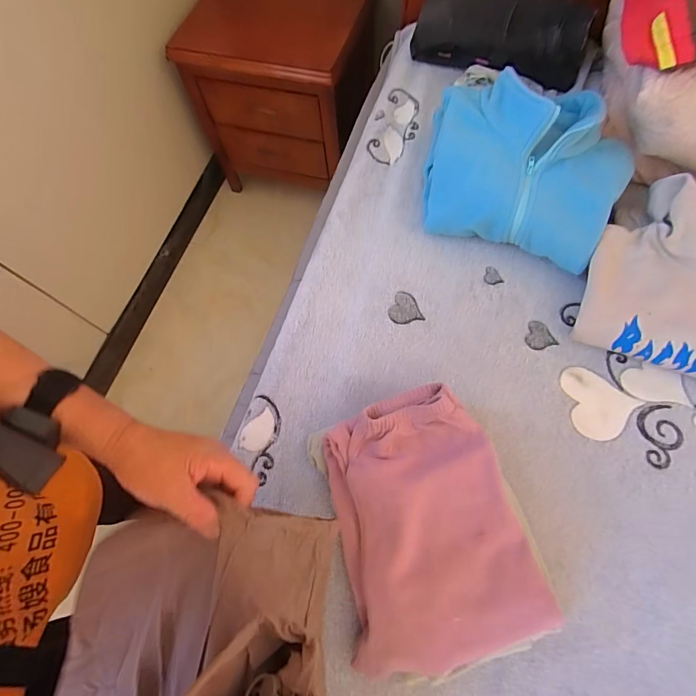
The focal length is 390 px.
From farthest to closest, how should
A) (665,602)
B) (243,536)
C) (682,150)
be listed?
(682,150), (665,602), (243,536)

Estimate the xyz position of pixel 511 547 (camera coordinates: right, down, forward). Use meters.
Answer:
(0.171, 0.208, 0.413)

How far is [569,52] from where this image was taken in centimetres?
69.3

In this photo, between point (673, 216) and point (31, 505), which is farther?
point (673, 216)

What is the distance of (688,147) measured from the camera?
0.529 meters

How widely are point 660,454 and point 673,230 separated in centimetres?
30.1

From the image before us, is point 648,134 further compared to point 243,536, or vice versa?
point 648,134

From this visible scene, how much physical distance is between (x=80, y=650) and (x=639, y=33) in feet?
3.054

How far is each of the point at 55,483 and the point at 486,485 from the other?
534mm

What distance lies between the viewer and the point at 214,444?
352 mm

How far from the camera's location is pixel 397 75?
77.9 cm

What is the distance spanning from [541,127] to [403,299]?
30.0cm

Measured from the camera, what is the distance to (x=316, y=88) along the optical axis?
0.958 metres

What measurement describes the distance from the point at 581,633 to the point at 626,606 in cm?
6.1

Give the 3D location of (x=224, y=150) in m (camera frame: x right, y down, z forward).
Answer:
(-0.397, -0.634, 1.266)

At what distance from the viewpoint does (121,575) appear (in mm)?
341

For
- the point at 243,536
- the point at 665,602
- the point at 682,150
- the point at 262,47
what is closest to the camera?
the point at 243,536

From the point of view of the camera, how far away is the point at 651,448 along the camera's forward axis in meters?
0.510

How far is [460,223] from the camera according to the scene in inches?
24.19

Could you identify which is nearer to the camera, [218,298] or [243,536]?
[243,536]

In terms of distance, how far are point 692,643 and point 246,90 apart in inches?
52.04

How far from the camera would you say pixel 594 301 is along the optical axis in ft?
1.854

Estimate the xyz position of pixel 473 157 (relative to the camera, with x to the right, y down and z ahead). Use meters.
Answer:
(0.189, -0.285, 0.591)
